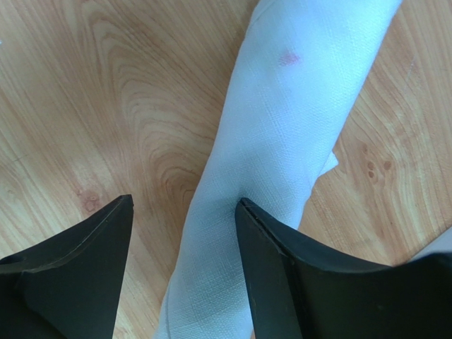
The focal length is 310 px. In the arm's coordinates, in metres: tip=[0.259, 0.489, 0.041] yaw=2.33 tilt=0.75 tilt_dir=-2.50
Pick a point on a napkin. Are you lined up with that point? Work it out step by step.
Napkin: at (284, 120)
Going straight down, the gripper lands at: (179, 192)
Gap right in the image ≈ 0.044 m
Gap up in the image ≈ 0.039 m
Image right, in the arm's axes = (cos(yaw), sin(yaw)) = (cos(2.33), sin(2.33)) = (-0.688, 0.725)
Image up, in the arm's axes = (-sin(yaw), cos(yaw)) = (-0.725, -0.688)
Move = gap right × image right + gap up × image up = 0.044 × (-0.688, 0.725) + 0.039 × (-0.725, -0.688) = (-0.059, 0.005) m
Goal = tip + move = (0.259, 0.489) + (-0.059, 0.005) = (0.200, 0.494) m
Length of the move = √((-0.059)² + 0.005²) = 0.059 m
Lined up (within 0.02 m)? 0.059 ≥ 0.02, so no
